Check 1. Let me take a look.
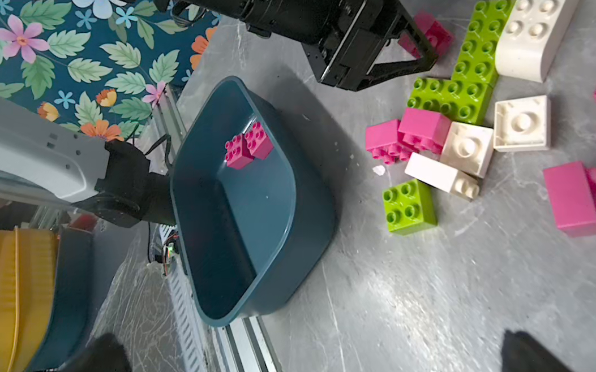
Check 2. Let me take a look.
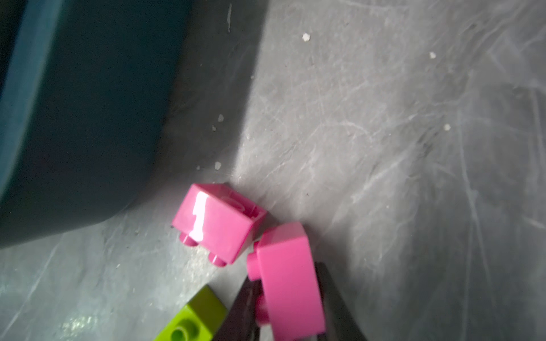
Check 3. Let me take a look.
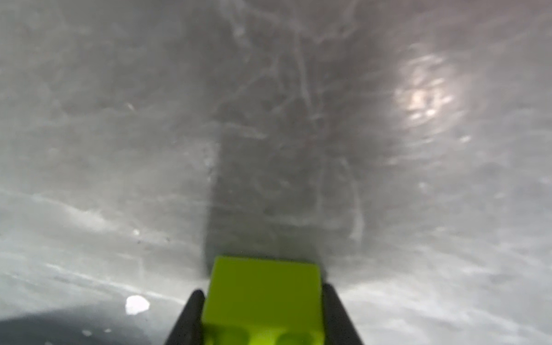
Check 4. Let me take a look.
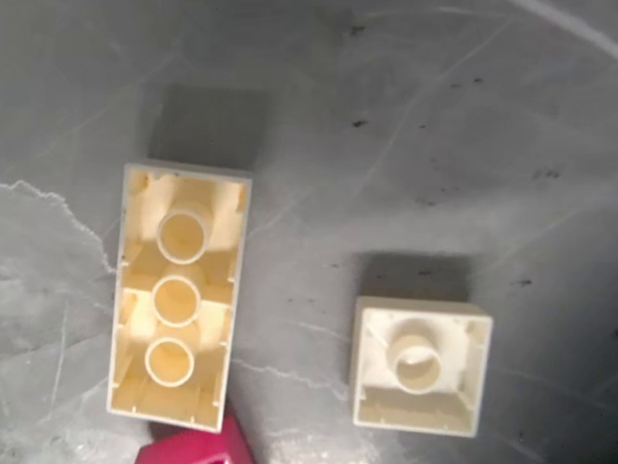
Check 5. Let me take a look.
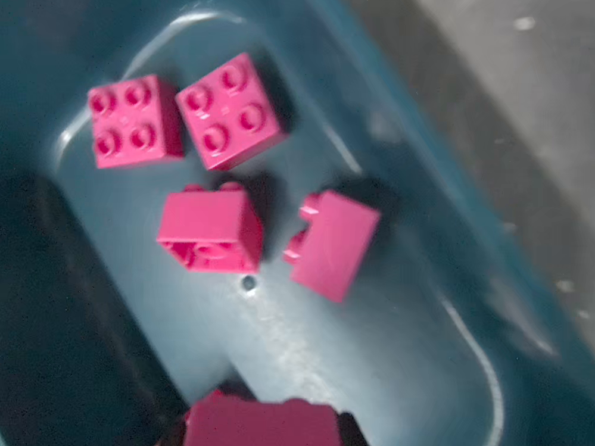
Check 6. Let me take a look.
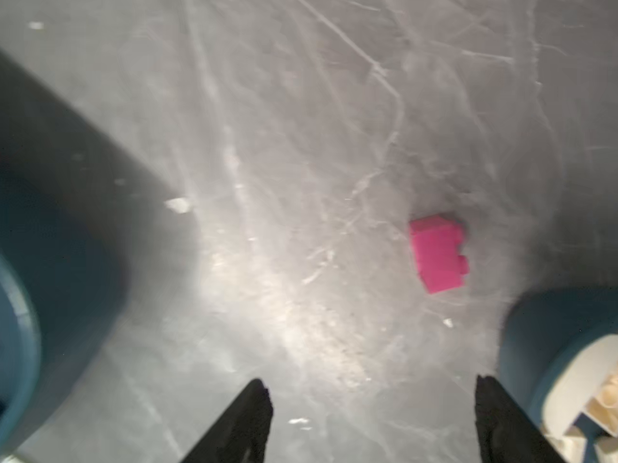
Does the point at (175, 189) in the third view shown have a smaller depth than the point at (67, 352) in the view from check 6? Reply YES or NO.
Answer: YES
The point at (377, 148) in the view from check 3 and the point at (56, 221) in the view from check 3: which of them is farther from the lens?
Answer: the point at (56, 221) in the view from check 3
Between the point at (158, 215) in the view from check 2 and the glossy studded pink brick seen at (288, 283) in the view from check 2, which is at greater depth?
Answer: the point at (158, 215) in the view from check 2
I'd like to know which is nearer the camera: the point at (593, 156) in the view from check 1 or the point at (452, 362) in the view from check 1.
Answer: the point at (593, 156) in the view from check 1
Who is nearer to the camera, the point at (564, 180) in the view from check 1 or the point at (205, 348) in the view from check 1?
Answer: the point at (564, 180) in the view from check 1
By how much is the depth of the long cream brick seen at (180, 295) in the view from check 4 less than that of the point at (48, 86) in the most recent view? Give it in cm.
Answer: 7 centimeters
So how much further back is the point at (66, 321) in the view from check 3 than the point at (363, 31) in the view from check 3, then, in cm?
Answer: 7 centimeters
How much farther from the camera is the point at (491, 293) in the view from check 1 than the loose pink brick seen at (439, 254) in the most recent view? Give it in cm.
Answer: 10 centimeters
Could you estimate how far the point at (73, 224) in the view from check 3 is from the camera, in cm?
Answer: 10 centimeters
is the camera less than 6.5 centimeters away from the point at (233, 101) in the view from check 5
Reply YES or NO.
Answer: NO
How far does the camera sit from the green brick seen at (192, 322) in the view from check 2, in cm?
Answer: 9 centimeters
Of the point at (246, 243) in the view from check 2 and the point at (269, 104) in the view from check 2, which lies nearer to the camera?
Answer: the point at (246, 243) in the view from check 2
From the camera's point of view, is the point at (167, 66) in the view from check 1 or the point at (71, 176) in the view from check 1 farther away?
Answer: the point at (167, 66) in the view from check 1
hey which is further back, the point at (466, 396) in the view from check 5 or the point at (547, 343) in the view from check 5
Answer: the point at (466, 396) in the view from check 5
